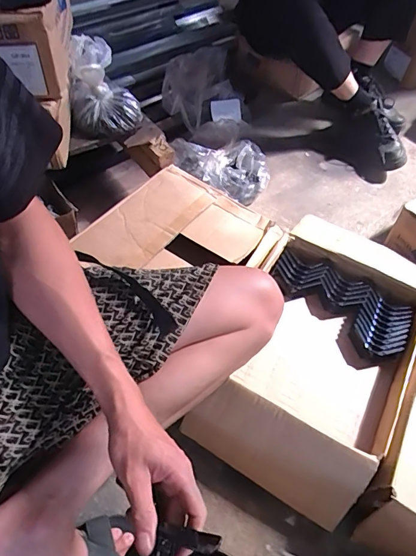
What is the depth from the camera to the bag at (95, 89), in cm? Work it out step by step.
Edge pixels: (100, 37), (100, 138)
Physical size across the view ≈ 20.0 cm
Apparent size = 138 - 37 = 101 px
Focal length ≈ 410 px
Distance from the camera = focal length · physical size / apparent size = 410 · 20.0 / 101 = 81.2 cm
